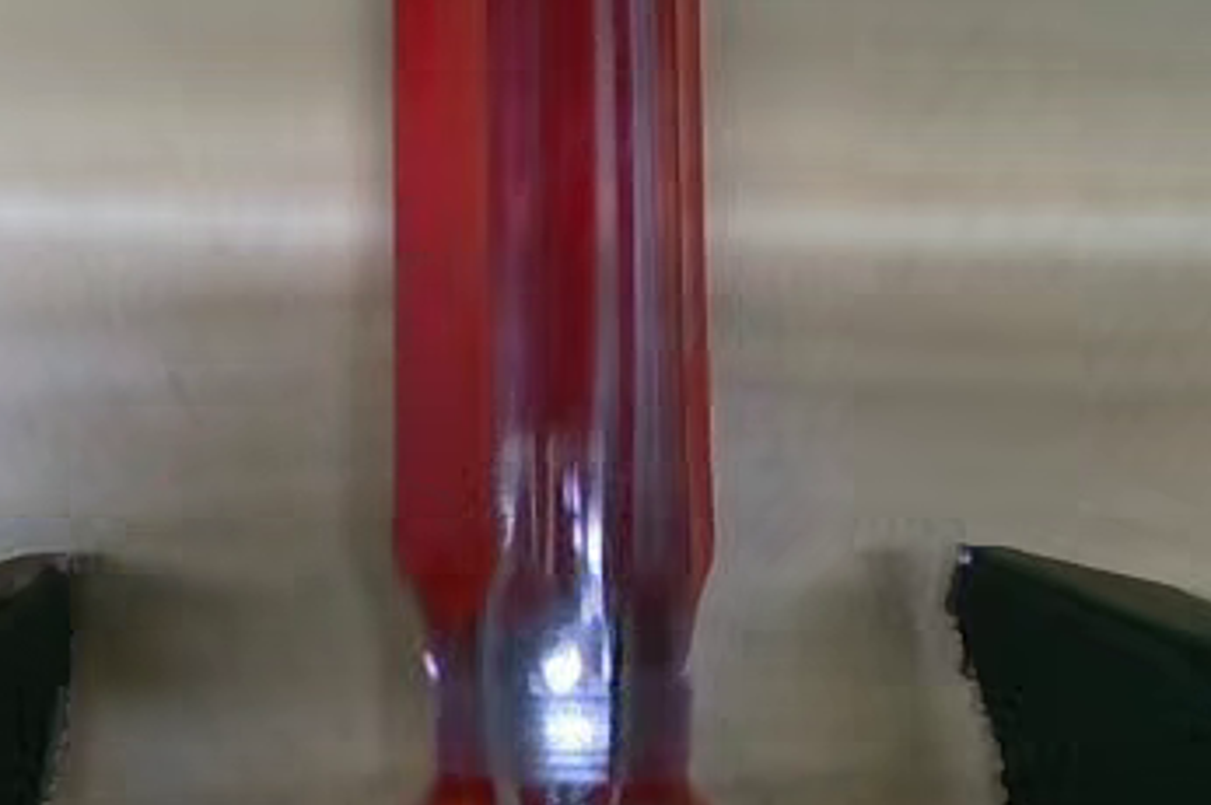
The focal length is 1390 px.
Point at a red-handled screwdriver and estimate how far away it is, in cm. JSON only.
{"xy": [547, 323], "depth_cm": 9.3}
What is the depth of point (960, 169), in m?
0.11
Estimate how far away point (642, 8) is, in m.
0.10
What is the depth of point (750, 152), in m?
0.11
